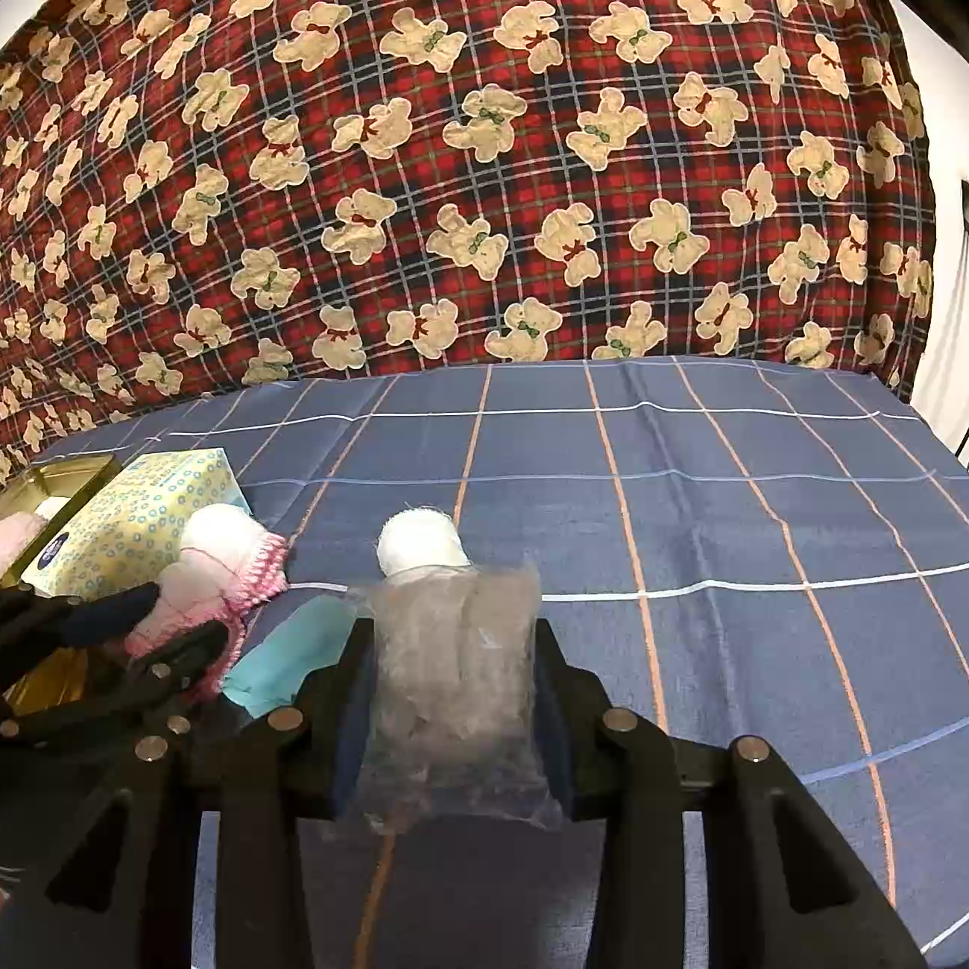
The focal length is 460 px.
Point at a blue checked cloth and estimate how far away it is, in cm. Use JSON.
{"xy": [763, 550], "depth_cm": 18.8}
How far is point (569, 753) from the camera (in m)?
0.07
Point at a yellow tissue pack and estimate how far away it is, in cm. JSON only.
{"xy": [121, 540], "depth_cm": 18.2}
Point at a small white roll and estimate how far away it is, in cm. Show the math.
Pixel: (420, 536)
Endpoints: (377, 546), (457, 535)
Apparent span = √((457 − 377)² + (546 − 535)²) = 81 px
Actual span ≈ 3.5 cm
Distance from the camera = focal length × actual span ÷ apparent span = 460 × 3.5 ÷ 81 = 19.9 cm
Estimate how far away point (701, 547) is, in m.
0.20
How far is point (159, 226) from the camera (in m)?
0.33
